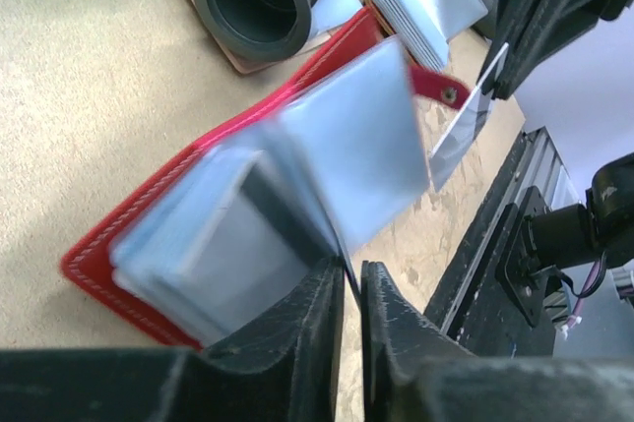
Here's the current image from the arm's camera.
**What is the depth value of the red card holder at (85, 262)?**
roughly 12.1 cm

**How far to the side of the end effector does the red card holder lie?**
7.6 cm left

